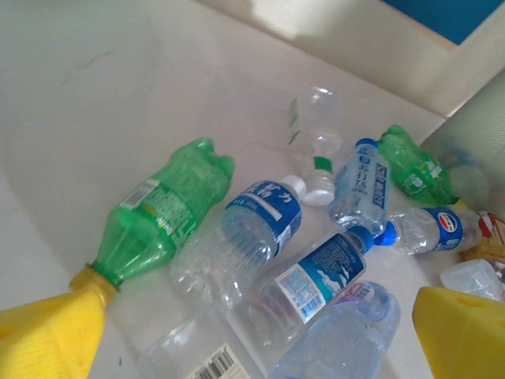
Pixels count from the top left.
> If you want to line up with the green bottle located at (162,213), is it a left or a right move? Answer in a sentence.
To grasp the green bottle located at (162,213), the jaws have to slide left.
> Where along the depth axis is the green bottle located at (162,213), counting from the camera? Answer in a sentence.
The camera is separated from the green bottle located at (162,213) by 22.9 centimeters.
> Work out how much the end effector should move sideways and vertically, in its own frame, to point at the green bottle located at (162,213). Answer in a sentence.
It's 6.9 centimeters left and 4.4 centimeters down in the gripper's frame.
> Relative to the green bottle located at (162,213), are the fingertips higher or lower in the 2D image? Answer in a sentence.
In the 2D image, the fingertips appear lower than the green bottle located at (162,213).
